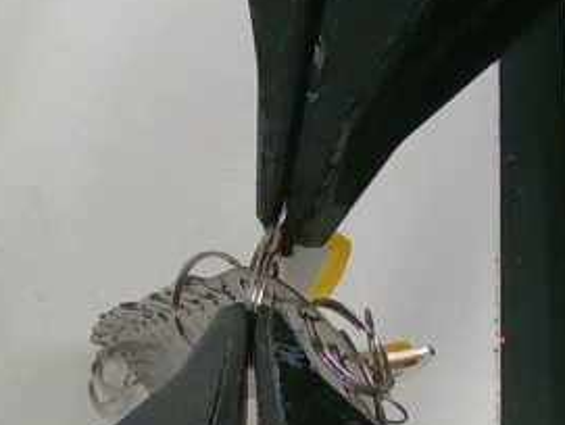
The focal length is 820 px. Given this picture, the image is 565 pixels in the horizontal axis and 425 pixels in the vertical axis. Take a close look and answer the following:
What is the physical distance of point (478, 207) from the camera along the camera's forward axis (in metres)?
0.33

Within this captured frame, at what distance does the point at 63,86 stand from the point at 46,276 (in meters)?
0.09

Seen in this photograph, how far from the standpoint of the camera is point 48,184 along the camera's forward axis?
333 millimetres

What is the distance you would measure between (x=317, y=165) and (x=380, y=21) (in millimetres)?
36

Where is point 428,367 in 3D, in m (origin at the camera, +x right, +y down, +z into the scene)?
(0.053, 0.057, 0.299)

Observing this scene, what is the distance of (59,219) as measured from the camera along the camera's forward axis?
12.76 inches

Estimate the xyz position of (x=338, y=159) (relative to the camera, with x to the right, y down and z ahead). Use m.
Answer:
(0.010, -0.010, 0.152)

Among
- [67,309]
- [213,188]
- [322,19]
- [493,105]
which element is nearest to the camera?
[322,19]

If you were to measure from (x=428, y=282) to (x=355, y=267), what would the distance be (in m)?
0.03

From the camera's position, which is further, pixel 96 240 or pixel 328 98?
pixel 96 240

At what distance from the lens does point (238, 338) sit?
0.13 meters

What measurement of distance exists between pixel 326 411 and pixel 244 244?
0.23 metres

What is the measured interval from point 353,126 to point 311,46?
16 mm

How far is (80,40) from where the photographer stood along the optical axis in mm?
372

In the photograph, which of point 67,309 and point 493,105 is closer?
point 67,309

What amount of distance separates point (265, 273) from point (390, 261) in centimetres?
15.6

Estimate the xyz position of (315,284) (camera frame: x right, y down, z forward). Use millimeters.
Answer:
(7, 16, 185)

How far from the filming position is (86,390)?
0.29 meters

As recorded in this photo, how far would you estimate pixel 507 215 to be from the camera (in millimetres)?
338

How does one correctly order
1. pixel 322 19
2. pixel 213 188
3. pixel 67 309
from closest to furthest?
pixel 322 19 → pixel 67 309 → pixel 213 188

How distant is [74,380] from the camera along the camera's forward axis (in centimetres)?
29.1

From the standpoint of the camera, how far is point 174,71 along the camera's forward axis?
0.36 metres
